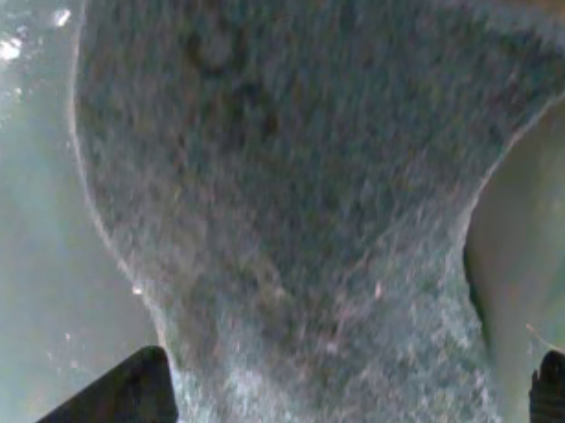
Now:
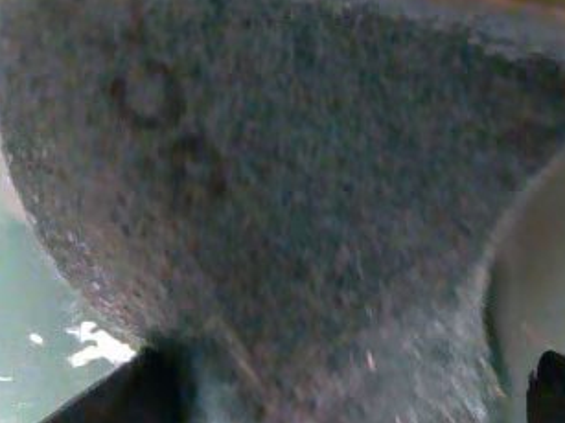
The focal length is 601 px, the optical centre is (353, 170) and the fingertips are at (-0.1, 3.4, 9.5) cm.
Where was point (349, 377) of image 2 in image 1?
[362, 304]
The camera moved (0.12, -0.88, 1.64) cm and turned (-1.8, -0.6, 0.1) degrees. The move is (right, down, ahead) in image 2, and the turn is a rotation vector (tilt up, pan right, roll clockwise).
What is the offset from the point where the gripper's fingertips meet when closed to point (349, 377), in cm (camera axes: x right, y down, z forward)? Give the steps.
In image 1: (362, 304)
Lens distortion: small
Without the rotation = (362, 304) rotated by (1.8, 0.6, -0.1) degrees = (368, 284)
Shift in y = 284 - 377 = -93 px
Pixels from centre = 284 - 170 = 114 px
Depth = (focal length * move down - pixels from centre * move ahead) / shift = (601 * (-0.88) - 114 * 1.64) / (-93) = (-528.88 - 186.96) / (-93) = -715.84 / (-93) = 7.7 cm
Right of the camera = (x - centre x) * depth / focal length = (349 - 353) * 7.7 / 601 = -0.1 cm
Down from the camera = (y - centre y) * depth / focal length = (377 - 170) * 7.7 / 601 = 2.7 cm
Offset = (right, down, depth) - fingertips = (-0.1, 2.7, 7.7) - (-0.1, 3.4, 9.5) = (0.0, -0.7, -1.8) cm
Would the fingertips close on that exact spot? maybe
